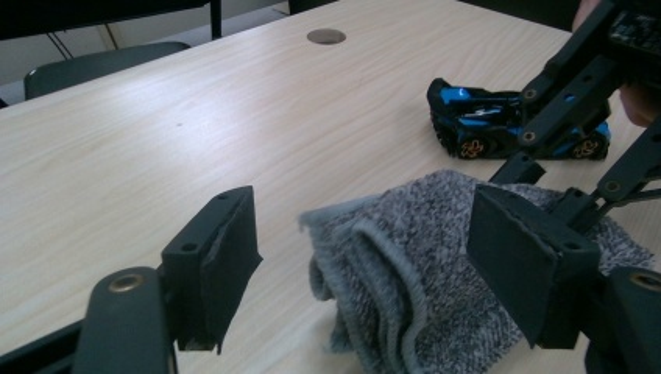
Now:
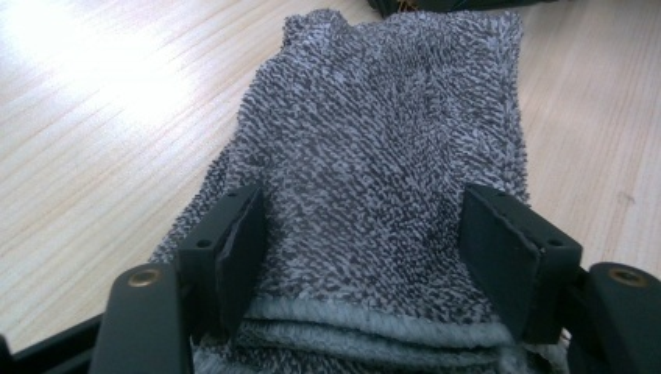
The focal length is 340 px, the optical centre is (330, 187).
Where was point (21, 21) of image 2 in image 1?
[200, 118]
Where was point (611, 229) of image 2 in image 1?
hidden
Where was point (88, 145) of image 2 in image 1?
hidden
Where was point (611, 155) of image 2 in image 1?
hidden
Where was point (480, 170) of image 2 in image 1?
hidden
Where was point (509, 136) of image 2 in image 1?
hidden
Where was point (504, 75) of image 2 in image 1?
hidden
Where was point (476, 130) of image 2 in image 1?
hidden
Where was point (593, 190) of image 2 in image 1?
hidden
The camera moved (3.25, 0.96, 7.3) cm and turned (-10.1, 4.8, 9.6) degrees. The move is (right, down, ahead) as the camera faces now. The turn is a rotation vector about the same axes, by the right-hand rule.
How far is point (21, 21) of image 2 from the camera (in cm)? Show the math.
Same point in image 1: (200, 118)
Lens distortion: small
With the camera's turn undone = (200, 118) rotated by (10.1, -4.8, -9.6) degrees = (143, 77)
Shift in x = 143 - 21 = 122 px
Pixels from centre = 143 - 330 = -187 px
Depth = (focal length × move right - pixels from centre × move ahead) / shift = (340 × 3.25 - (-187) × 7.3) / 122 = (1105 - (-1365.1)) / 122 = 2470.1 / 122 = 20.2 cm
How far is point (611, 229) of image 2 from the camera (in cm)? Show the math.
Same point in image 1: hidden, so can't triangulate
Depth ≈ 11.8 cm
